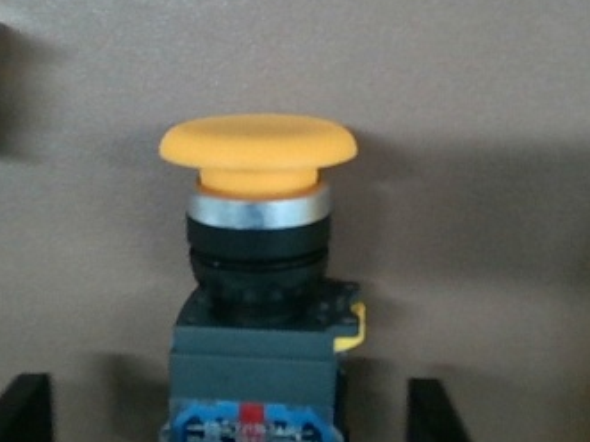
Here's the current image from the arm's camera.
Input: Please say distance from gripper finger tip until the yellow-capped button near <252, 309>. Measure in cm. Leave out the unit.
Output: 4.0
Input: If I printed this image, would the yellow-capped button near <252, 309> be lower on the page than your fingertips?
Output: no
